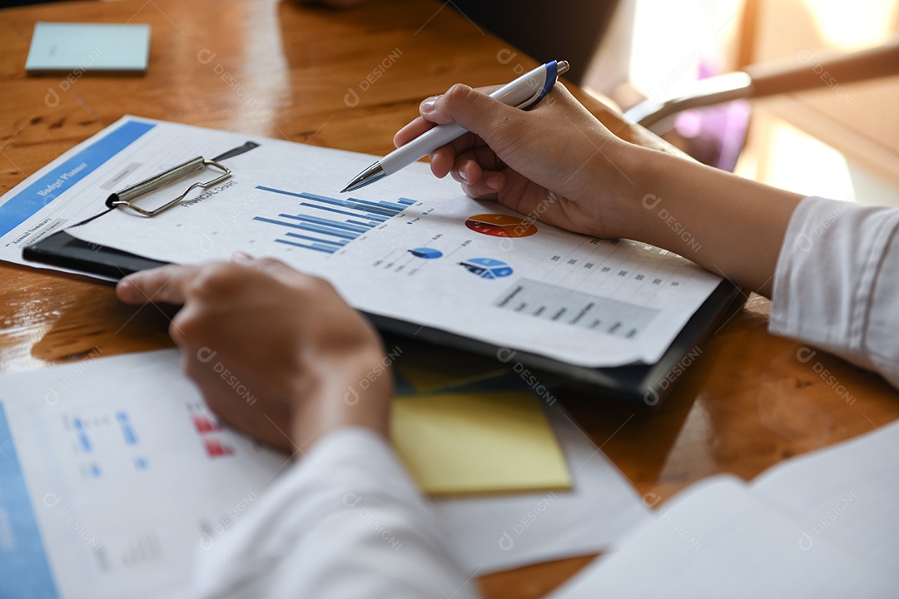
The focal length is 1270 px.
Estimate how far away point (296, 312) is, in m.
0.497
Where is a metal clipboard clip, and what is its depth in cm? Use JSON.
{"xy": [164, 181], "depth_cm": 63.1}
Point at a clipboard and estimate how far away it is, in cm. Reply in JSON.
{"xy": [519, 363], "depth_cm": 51.4}
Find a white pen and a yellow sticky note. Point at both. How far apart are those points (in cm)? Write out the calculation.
White pen: pixel (449, 132), depth ≈ 63.9 cm
Yellow sticky note: pixel (478, 443), depth ≈ 50.2 cm
Offset across the image ≈ 14.2 cm
Depth offset = 63.9 − 50.2 = 13.7 cm
Straight-line distance = √(offset across the image² + depth offset²) = √(14.2² + 13.7²) = 19.7 cm
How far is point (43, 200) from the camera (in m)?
0.644
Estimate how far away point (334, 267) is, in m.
0.559
